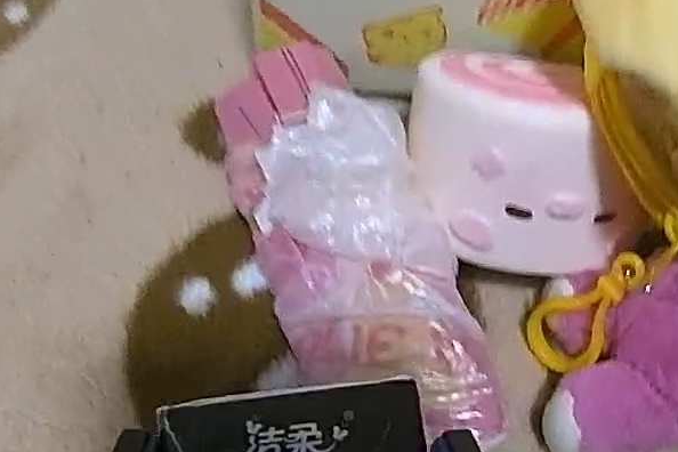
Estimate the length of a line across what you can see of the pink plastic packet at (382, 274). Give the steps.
True span ≈ 5.1 cm
Endpoints: (276, 314), (449, 250)
Apparent span = √((449 − 276)² + (314 − 250)²) = 184 px
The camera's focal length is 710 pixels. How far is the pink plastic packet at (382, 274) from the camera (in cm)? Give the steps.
Depth = focal length × true span / apparent span = 710 × 5.1 / 184 = 19.7 cm
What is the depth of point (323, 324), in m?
0.190
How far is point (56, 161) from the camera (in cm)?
24.5
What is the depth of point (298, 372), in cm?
19.9
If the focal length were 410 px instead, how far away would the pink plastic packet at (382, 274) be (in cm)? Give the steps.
Depth = focal length × true span / apparent span = 410 × 5.1 / 184 = 11.4 cm
